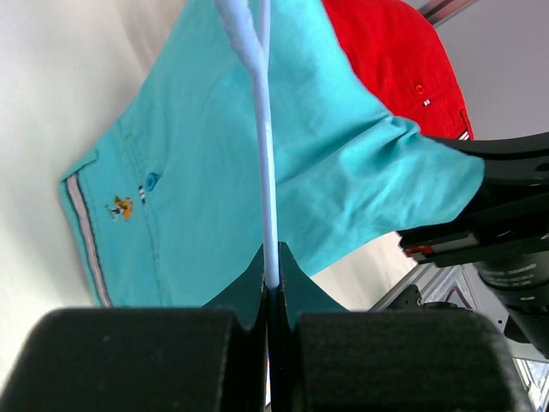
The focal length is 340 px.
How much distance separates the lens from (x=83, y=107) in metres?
0.394

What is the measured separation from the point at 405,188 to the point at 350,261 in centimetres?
43.5

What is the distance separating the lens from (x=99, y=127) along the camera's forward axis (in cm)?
40.0

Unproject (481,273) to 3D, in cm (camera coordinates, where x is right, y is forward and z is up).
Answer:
(13.6, 22.1, -4.3)

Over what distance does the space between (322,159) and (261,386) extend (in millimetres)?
152

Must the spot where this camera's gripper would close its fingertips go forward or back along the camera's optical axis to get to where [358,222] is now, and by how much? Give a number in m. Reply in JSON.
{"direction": "forward", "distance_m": 0.031}

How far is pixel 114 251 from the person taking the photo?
0.339 m

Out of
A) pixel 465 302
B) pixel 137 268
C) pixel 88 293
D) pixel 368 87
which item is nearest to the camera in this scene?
pixel 137 268

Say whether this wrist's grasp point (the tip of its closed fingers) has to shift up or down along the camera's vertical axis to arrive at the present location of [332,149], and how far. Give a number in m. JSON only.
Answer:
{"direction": "up", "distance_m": 0.053}

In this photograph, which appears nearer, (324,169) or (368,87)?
(324,169)

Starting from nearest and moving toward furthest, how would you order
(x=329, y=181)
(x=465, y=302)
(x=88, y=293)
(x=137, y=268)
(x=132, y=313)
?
(x=132, y=313)
(x=329, y=181)
(x=137, y=268)
(x=88, y=293)
(x=465, y=302)

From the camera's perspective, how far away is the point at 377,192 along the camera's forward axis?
180 millimetres

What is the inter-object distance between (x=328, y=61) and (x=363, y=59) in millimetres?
268

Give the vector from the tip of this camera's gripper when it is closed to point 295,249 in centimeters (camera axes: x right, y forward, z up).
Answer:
(1.2, 3.9, -0.5)

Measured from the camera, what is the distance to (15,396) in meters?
0.030

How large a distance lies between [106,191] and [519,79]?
0.681m

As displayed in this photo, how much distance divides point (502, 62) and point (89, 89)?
665 mm

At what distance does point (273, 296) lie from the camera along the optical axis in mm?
92

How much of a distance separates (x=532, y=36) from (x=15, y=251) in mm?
789

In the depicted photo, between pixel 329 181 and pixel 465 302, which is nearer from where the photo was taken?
pixel 329 181

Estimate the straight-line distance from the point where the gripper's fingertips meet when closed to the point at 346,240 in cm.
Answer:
5.2

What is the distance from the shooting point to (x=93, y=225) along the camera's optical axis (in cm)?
34.6

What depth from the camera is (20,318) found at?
326 mm

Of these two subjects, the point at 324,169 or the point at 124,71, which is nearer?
the point at 324,169

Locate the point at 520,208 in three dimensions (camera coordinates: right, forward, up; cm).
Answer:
(13.0, 17.7, 0.0)

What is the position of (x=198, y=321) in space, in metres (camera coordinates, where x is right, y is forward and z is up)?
(-0.008, 0.034, -0.011)

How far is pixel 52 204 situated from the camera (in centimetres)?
35.9
